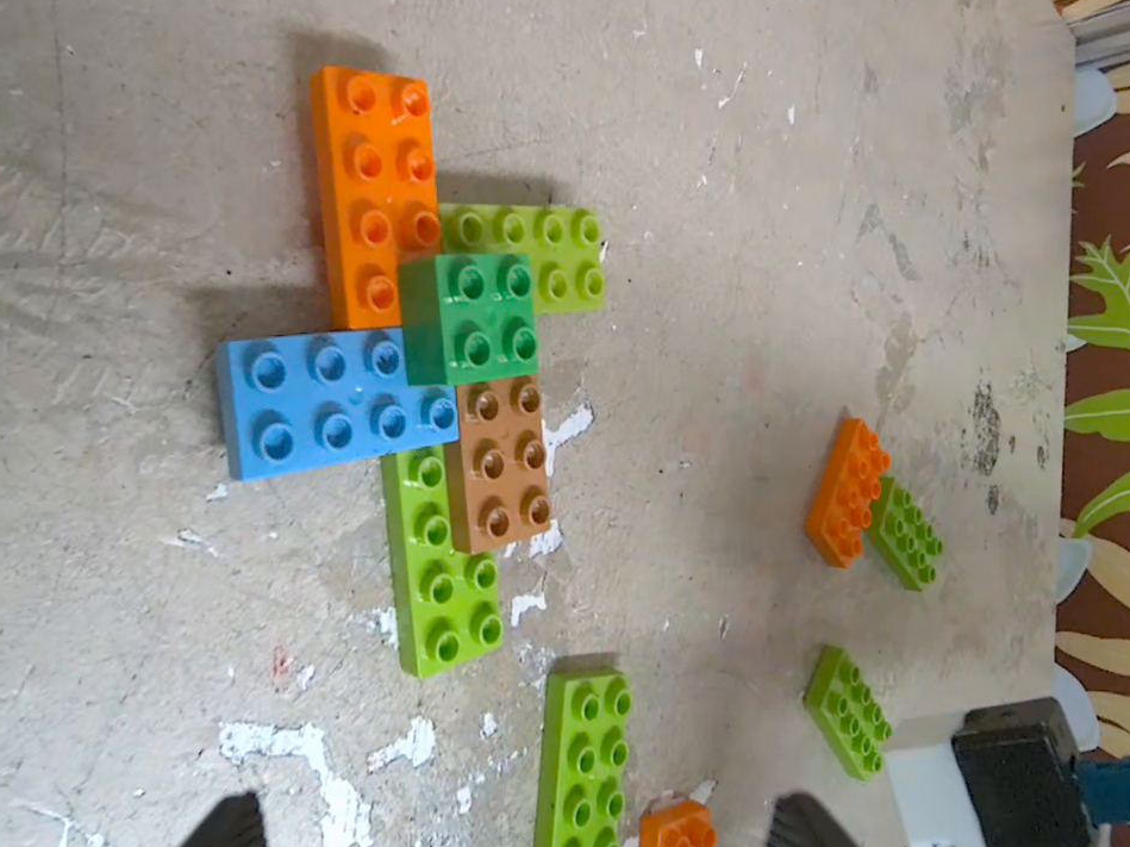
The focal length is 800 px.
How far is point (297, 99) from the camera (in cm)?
22.0
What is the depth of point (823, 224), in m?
0.401
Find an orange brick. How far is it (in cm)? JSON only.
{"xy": [373, 112], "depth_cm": 21.3}
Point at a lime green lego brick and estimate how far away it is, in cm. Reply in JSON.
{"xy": [444, 584], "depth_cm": 23.6}
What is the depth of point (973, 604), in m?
0.515
